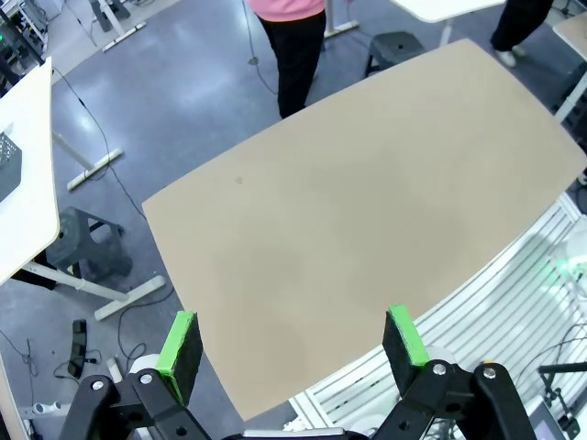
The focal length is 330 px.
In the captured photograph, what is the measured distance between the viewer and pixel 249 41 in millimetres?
2289

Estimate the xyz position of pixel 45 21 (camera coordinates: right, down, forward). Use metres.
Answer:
(-3.558, -2.954, 3.128)

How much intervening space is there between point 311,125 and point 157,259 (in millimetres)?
1276

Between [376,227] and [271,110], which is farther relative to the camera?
[271,110]

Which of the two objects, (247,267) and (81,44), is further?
(81,44)

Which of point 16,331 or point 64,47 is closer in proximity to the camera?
point 16,331

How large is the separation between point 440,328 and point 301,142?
1.947 ft

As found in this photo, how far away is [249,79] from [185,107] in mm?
483

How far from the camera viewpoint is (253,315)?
0.692 meters

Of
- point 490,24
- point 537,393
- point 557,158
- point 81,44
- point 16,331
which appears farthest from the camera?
point 81,44

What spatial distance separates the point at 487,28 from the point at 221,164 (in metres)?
2.686

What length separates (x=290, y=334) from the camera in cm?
66.9

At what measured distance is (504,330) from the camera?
0.727m

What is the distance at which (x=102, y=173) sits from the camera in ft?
6.595

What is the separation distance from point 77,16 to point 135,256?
380.8cm

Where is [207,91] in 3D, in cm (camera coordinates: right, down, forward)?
(-59.1, -94.4, 214.1)

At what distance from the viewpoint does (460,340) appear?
737mm

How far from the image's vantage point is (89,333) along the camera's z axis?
162.7 centimetres

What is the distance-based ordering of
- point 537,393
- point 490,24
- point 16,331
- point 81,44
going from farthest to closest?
point 81,44 > point 490,24 > point 16,331 > point 537,393

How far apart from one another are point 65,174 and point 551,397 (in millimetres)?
2933

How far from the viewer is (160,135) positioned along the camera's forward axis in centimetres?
205.0

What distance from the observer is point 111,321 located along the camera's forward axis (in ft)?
5.390

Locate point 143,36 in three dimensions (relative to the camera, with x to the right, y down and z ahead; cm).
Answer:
(-140.5, -179.6, 255.9)
